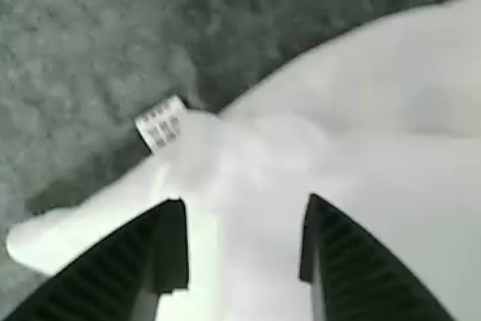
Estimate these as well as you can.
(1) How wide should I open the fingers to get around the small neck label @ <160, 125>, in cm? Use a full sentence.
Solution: The real-world width of the small neck label @ <160, 125> is close to 1.4 centimetres.
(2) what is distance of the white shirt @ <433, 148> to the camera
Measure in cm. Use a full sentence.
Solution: Seen from the camera, the white shirt @ <433, 148> lies at a depth of 16.2 centimetres.
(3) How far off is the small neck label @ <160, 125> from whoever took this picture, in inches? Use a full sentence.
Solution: The small neck label @ <160, 125> is at a depth of 6.2 inches.
